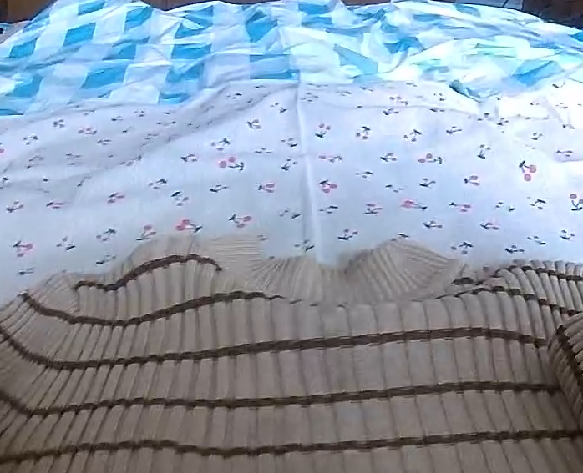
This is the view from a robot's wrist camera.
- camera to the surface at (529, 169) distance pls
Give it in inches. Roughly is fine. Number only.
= 18
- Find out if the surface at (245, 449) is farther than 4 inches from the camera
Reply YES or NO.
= YES
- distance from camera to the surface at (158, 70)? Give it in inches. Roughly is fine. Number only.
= 30
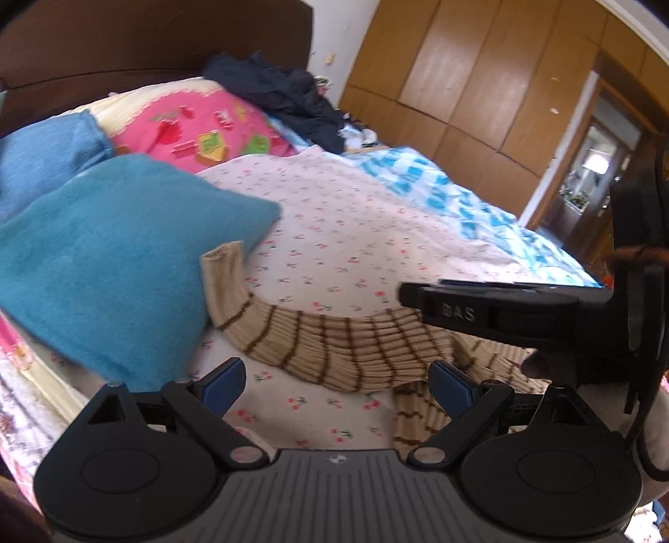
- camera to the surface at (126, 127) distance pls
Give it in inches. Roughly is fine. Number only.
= 15
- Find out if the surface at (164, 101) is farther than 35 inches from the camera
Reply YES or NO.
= NO
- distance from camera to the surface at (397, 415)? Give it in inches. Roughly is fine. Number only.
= 10
